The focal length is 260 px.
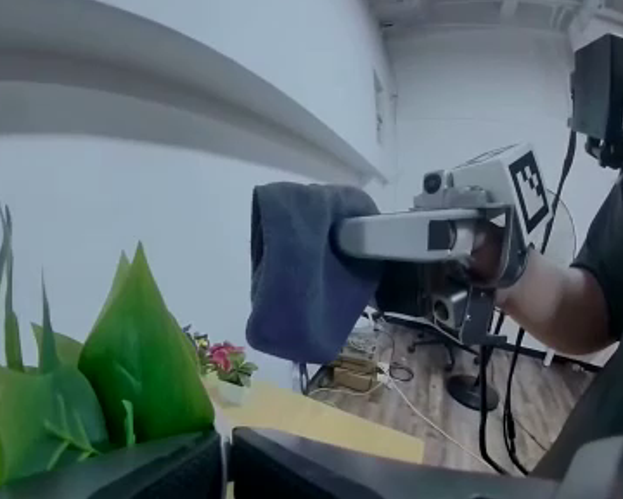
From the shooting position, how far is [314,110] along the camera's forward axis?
87.1cm

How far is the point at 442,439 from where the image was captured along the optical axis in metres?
1.30

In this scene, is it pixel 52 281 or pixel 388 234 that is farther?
pixel 52 281

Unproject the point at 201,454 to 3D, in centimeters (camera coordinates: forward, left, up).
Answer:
(6.8, 3.5, -7.2)

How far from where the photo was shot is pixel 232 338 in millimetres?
799

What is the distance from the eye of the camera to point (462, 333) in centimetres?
20.4

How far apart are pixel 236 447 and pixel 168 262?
0.56 metres

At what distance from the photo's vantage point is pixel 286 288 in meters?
0.16

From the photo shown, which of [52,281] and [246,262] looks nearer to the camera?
[52,281]

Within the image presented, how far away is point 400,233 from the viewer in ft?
0.58

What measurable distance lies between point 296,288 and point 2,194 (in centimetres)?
46.3

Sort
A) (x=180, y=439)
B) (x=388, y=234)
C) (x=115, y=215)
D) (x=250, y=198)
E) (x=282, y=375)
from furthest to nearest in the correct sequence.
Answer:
(x=282, y=375)
(x=250, y=198)
(x=115, y=215)
(x=388, y=234)
(x=180, y=439)

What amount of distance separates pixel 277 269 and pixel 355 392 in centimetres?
176.5

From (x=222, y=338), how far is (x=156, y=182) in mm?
501

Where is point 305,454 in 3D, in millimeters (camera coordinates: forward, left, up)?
(67, -2, -63)

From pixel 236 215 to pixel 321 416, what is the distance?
598mm

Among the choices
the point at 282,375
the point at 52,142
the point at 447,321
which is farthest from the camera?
the point at 282,375

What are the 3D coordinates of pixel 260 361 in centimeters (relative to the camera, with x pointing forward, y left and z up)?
(95.3, 18.5, -43.7)

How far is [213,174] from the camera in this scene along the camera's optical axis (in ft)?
2.21

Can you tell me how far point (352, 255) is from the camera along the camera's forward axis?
0.597 feet

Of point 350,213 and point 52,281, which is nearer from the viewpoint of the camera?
point 350,213

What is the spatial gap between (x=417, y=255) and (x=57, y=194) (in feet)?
1.68

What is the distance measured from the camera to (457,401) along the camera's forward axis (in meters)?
1.64
